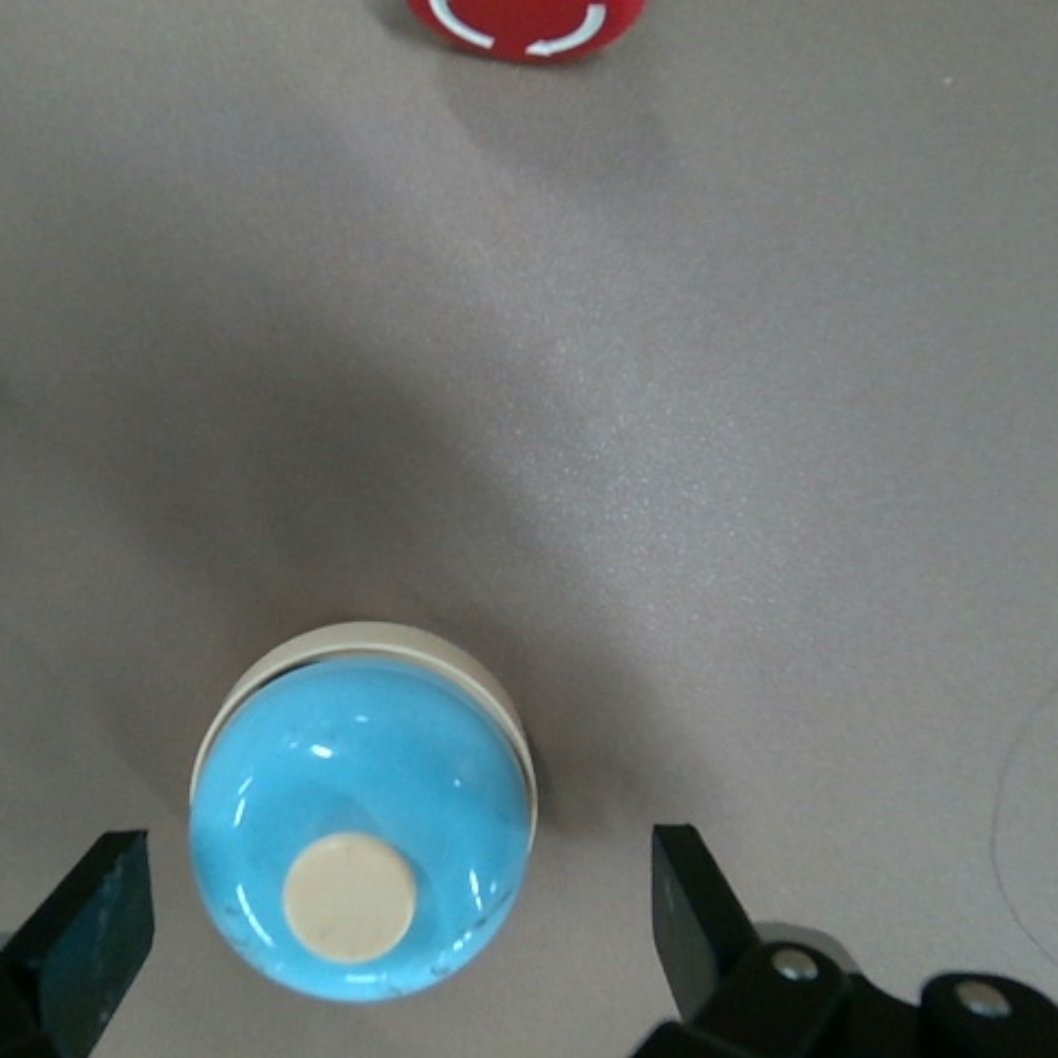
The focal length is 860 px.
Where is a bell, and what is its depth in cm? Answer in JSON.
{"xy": [362, 812], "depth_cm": 12.6}
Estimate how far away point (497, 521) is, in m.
0.157
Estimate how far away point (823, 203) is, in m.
0.150
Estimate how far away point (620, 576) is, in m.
0.160
